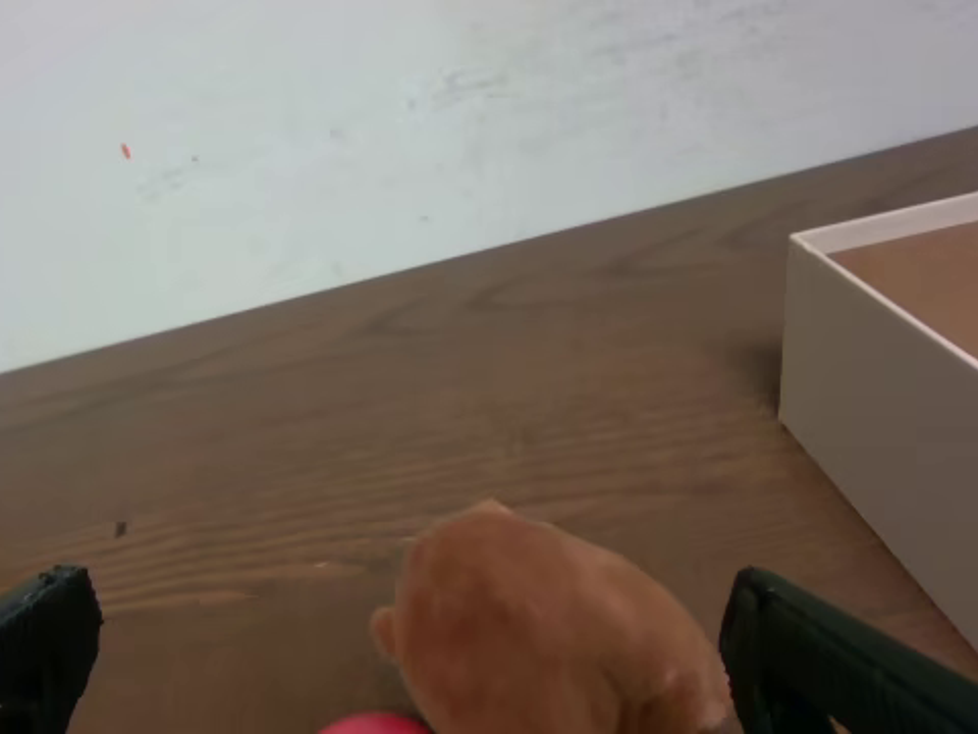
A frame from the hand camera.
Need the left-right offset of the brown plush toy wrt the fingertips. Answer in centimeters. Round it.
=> 4 right
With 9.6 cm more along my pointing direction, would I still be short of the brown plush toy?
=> No.
